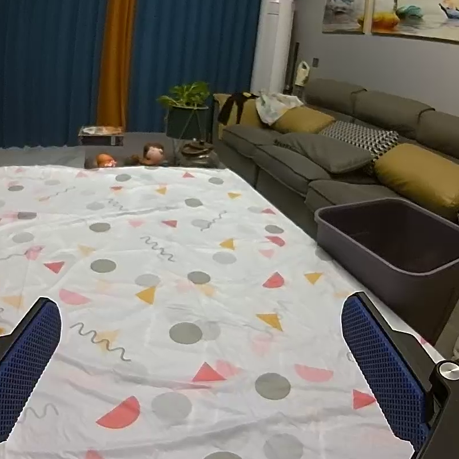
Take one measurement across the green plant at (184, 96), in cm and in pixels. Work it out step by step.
Physical size: about 25.7 cm
Edges: (157, 102), (209, 92)
Size in the image = sqrt((209 - 157)^2 + (102 - 92)^2) = 53 px
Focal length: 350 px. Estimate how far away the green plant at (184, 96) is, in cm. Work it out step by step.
Depth = focal length * physical size / size in the image = 350 * 25.7 / 53 = 169.7 cm
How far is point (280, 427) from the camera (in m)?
0.229
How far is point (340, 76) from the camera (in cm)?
284.0
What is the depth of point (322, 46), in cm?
301.2
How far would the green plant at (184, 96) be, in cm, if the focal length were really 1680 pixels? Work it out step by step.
Depth = focal length * physical size / size in the image = 1680 * 25.7 / 53 = 814.6 cm
